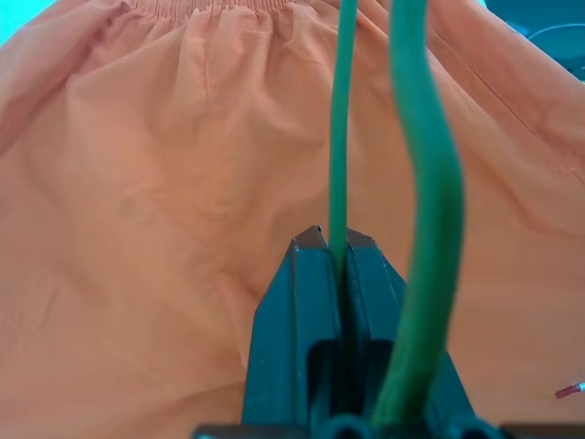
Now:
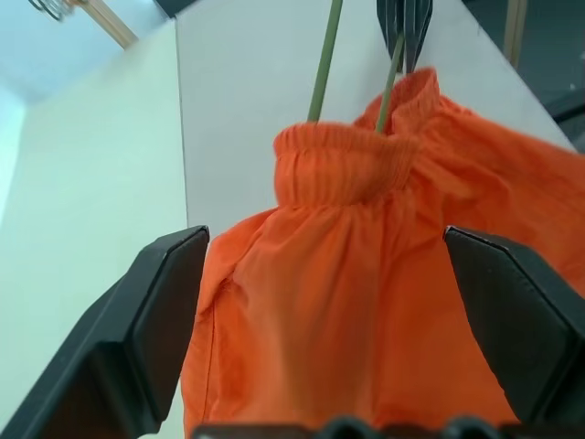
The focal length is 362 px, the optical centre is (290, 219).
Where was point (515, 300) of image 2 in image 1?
on the gripper
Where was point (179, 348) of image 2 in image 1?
on the gripper
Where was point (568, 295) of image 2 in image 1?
on the gripper
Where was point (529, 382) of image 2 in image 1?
on the gripper
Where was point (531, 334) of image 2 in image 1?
on the gripper
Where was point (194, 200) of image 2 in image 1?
out of view
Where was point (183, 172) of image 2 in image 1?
out of view
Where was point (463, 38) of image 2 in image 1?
out of view
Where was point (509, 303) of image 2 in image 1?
on the gripper
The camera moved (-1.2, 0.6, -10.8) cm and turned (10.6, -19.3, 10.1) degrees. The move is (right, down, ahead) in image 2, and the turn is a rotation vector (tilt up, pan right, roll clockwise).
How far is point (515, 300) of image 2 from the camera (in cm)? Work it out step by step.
Match in image 1: it moves with the camera, so can't triangulate
Depth ≈ 7.4 cm
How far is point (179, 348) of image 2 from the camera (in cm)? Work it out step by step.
Match in image 1: it moves with the camera, so can't triangulate
Depth ≈ 7.9 cm
